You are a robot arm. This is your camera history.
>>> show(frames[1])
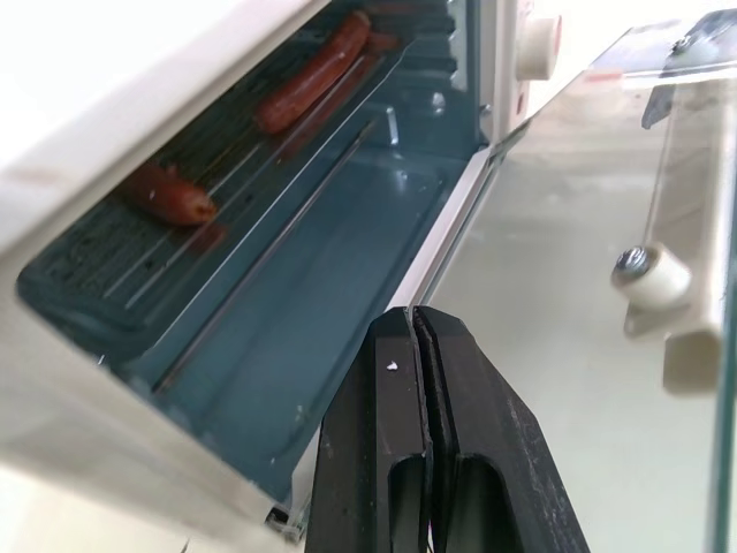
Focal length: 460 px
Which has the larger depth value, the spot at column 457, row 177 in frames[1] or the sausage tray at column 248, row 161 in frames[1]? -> the spot at column 457, row 177 in frames[1]
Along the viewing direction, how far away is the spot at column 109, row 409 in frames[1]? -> 97 millimetres
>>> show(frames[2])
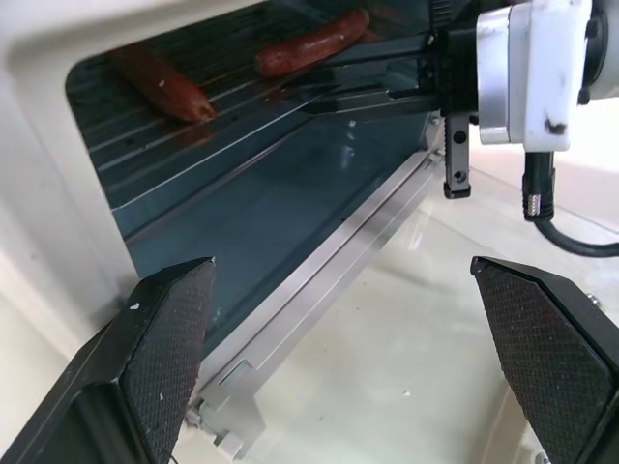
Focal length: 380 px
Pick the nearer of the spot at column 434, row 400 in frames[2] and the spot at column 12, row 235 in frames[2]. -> the spot at column 12, row 235 in frames[2]
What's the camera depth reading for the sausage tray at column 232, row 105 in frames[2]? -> 187 millimetres
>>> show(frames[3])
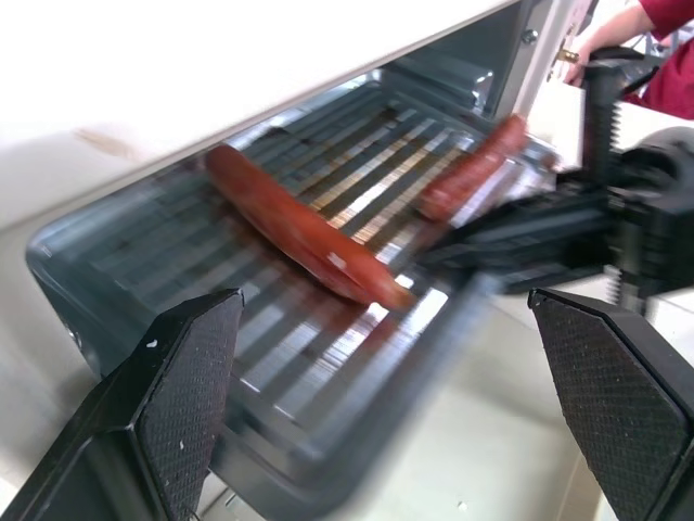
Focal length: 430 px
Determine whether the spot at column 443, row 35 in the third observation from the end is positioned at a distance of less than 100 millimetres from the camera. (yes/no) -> no
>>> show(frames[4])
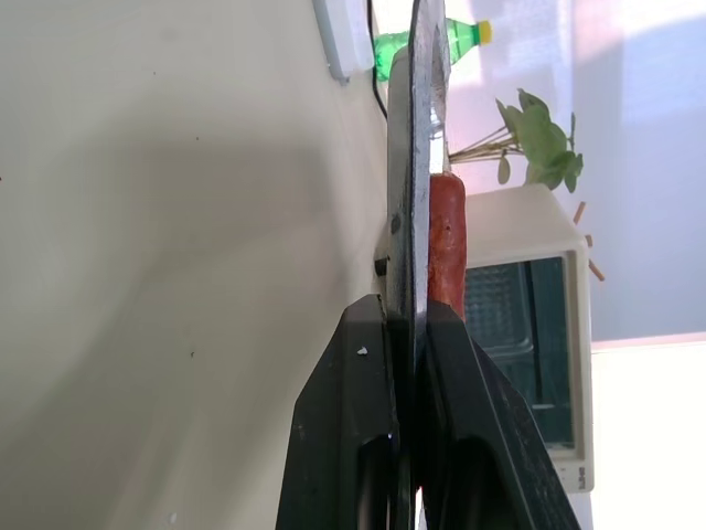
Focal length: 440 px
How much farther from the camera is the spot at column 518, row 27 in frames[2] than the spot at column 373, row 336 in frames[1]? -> 24 millimetres
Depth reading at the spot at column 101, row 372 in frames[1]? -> 93 millimetres
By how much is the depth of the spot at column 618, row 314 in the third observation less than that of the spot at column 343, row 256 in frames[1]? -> 206 millimetres
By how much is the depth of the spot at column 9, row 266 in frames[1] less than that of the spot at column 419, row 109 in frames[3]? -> 196 millimetres
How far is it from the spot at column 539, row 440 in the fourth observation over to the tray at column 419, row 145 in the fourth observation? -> 49 millimetres
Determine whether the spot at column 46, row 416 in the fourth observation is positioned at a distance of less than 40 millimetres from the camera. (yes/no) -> no
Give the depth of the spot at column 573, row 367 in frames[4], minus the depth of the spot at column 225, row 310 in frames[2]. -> 251 millimetres
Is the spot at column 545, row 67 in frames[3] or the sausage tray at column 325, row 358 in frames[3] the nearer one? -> the sausage tray at column 325, row 358 in frames[3]
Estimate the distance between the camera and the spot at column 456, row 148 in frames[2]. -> 173 millimetres
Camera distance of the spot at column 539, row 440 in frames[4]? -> 62 millimetres
